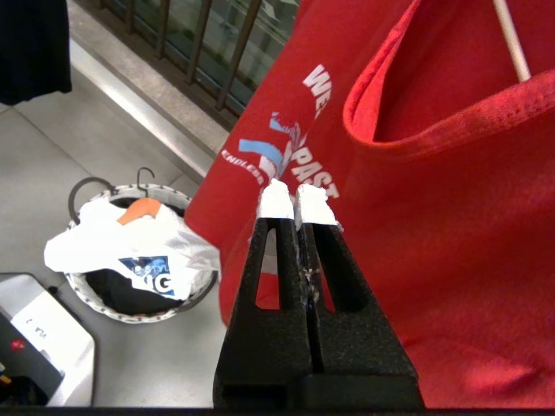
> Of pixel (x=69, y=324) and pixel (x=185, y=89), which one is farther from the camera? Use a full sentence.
In this photo, of pixel (x=185, y=89) and pixel (x=69, y=324), the more distant one is pixel (x=185, y=89).
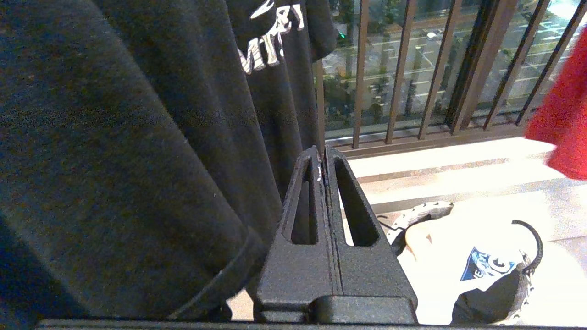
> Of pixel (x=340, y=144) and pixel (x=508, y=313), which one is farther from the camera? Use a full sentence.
In this photo, of pixel (x=508, y=313) and pixel (x=340, y=144), the more distant one is pixel (x=340, y=144).
